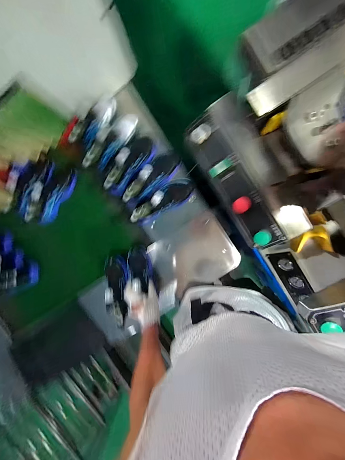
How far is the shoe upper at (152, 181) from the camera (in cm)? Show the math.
Edges: (123, 200), (177, 155)
Actual size ≈ 23.8 cm
Size in pixels = √((177 − 123)² + (200 − 155)²) = 70 px
Focal length ≈ 200 px
Distance = focal length × actual size ÷ size in pixels = 200 × 23.8 ÷ 70 = 68.0 cm
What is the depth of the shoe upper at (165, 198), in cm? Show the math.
Edges: (130, 217), (193, 187)
Actual size ≈ 24.5 cm
Size in pixels = √((193 − 130)² + (217 − 187)²) = 70 px
Distance = focal length × actual size ÷ size in pixels = 200 × 24.5 ÷ 70 = 70.0 cm
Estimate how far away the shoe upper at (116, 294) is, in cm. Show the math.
Edges: (119, 253), (119, 327)
Actual size ≈ 26.6 cm
Size in pixels = 327 − 253 = 74 px
Distance = focal length × actual size ÷ size in pixels = 200 × 26.6 ÷ 74 = 71.9 cm
